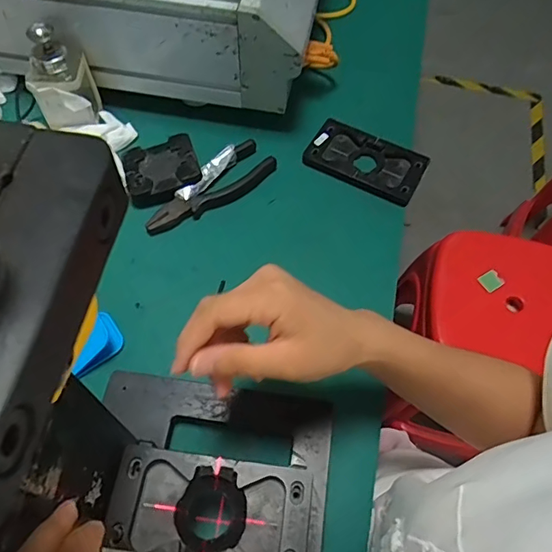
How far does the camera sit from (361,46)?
646 mm

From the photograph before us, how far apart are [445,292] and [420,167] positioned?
0.29 metres

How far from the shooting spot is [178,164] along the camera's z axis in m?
0.53

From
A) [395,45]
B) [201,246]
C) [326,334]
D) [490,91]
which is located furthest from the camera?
[490,91]

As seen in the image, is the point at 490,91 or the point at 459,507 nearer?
the point at 459,507

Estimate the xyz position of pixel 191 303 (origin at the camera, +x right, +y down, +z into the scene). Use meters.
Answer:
(-0.082, 0.027, 0.470)

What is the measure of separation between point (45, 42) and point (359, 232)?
36.9 cm

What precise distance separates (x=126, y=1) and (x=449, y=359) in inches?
17.14

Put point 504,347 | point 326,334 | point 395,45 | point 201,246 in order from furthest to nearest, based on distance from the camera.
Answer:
point 504,347, point 395,45, point 201,246, point 326,334

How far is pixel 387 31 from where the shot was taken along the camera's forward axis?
629mm

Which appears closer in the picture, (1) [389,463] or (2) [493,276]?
(1) [389,463]

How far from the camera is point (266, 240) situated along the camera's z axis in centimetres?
51.2

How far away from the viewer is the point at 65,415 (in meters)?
0.24

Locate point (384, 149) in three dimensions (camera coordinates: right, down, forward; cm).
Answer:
(12.4, -14.4, 55.1)

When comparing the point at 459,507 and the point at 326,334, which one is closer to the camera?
the point at 459,507

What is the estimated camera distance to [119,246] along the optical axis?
18.94 inches

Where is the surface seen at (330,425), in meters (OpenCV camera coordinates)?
(0.045, 0.124, 0.399)

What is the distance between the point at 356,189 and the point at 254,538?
349mm

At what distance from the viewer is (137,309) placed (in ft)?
1.51

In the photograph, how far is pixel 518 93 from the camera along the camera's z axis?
1.53m

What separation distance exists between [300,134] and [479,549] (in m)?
0.44

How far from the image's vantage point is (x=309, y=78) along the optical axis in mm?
603

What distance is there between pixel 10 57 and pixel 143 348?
0.41 m
